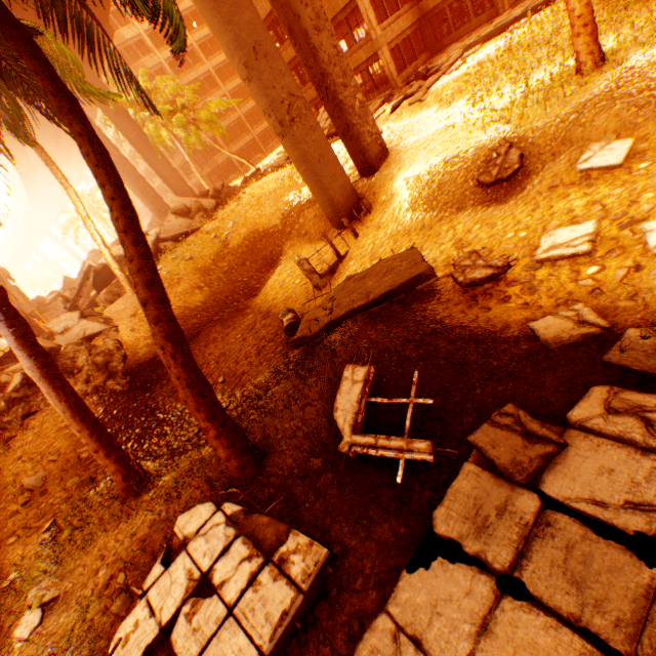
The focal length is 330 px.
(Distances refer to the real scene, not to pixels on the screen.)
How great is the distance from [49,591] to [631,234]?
1088cm

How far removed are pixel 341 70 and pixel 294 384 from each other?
13451 mm

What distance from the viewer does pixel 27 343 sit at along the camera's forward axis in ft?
18.5

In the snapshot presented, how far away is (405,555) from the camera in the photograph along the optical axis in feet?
11.8

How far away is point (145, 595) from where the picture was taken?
12.6 ft

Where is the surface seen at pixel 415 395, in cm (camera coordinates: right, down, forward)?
(139, 107, 522)

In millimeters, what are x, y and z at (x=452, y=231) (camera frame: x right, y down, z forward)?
(3539, -2752, 9320)

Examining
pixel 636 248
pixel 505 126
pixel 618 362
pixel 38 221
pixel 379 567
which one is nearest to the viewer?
pixel 379 567

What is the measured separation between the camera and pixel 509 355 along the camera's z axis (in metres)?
5.23

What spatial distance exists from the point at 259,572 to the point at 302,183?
1902 cm

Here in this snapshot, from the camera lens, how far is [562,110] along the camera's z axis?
8.26 metres

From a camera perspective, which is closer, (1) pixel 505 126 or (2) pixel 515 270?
(2) pixel 515 270

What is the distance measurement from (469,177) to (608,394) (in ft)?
26.7

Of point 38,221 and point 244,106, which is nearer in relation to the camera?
point 244,106

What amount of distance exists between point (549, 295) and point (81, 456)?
11.4 m

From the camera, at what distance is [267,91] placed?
1163cm

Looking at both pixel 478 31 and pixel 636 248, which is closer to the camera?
pixel 636 248

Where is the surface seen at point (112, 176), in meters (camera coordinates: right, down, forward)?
(-3.07, -2.15, 4.67)

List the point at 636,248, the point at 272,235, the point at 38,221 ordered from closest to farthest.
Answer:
the point at 636,248
the point at 272,235
the point at 38,221

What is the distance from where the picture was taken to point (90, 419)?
6051 millimetres

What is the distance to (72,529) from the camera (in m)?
5.93

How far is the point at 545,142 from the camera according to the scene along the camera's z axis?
8.57 metres

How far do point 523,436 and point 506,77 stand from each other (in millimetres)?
15151
